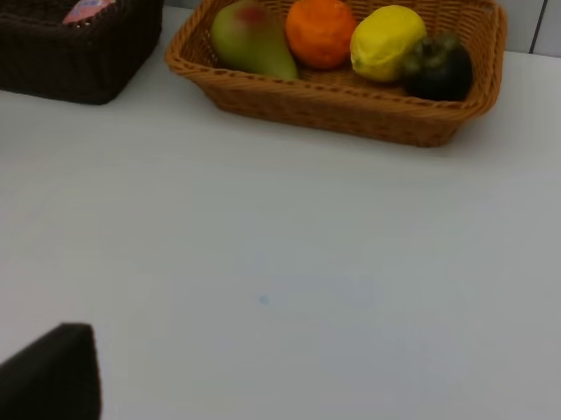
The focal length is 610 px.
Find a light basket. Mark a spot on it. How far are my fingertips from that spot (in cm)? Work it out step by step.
Where the fingertips would meet: pixel (334, 348), depth: about 12.0 cm
Light basket: pixel (339, 115), depth: about 53.4 cm
Ahead = object depth - fingertip depth = 53.4 - 12.0 = 41.4 cm
Right of the fingertips: about 1.3 cm
Down from the fingertips: about -10.2 cm
Total distance = sqrt(ahead^2 + right^2 + down^2) = sqrt(41.4^2 + 1.3^2 + (-10.2)^2) = 42.7 cm
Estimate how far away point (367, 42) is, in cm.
56.6
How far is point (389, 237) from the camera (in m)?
0.484
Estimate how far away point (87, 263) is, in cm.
46.1
